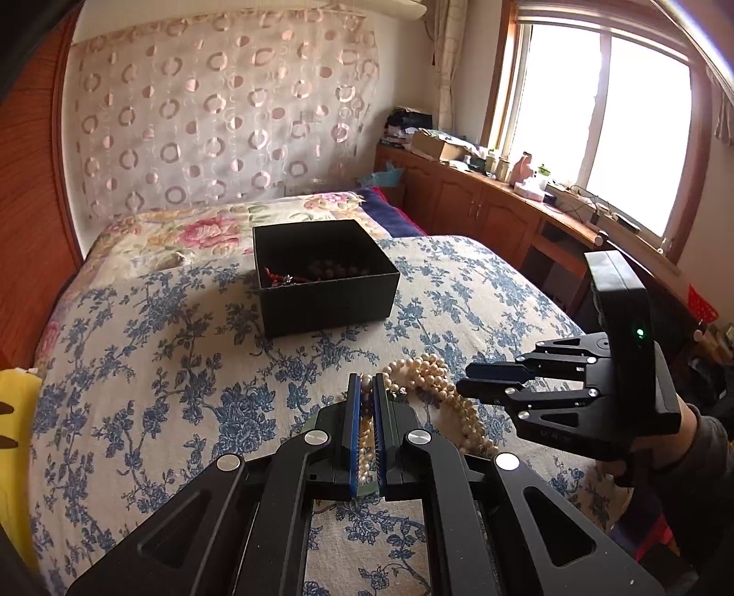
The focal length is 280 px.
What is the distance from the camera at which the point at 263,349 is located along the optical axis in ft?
0.79

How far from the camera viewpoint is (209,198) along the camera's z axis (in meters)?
1.71

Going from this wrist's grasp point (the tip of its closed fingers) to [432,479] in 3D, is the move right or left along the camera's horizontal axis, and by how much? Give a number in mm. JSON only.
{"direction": "right", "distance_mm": 17}

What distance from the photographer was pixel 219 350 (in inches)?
9.05

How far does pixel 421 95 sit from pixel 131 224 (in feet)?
7.63

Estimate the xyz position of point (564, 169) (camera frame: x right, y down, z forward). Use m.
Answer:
(1.271, -0.914, 1.303)

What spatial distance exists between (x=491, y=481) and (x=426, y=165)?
1948 mm

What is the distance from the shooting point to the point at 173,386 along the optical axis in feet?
0.63

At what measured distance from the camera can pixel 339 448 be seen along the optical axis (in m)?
0.08

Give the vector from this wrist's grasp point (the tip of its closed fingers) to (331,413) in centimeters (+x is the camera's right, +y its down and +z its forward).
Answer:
(-1.2, 0.2, -3.4)

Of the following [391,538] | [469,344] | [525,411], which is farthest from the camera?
[469,344]

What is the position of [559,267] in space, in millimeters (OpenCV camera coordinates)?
(1186, -270, 1423)

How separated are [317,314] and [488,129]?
206.4 cm

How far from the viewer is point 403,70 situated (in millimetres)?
1665

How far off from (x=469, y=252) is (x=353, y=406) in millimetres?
425

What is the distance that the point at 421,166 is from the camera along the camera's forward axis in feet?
5.64

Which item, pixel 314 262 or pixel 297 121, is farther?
pixel 297 121

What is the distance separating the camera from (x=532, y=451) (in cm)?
18.8

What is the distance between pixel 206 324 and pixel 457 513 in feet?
0.90

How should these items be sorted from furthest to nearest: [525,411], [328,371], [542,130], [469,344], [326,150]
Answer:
[326,150]
[542,130]
[469,344]
[328,371]
[525,411]

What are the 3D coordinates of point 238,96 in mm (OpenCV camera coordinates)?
(-860, -1452, 1340)

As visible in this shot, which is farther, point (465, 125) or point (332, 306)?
point (465, 125)

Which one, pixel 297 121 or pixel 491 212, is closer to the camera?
pixel 491 212

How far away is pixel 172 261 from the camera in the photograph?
748mm

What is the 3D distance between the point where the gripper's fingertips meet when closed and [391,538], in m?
0.11

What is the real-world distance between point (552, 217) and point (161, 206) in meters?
2.41

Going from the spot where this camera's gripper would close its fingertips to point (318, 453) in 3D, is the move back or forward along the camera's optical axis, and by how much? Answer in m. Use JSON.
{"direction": "back", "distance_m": 0.057}
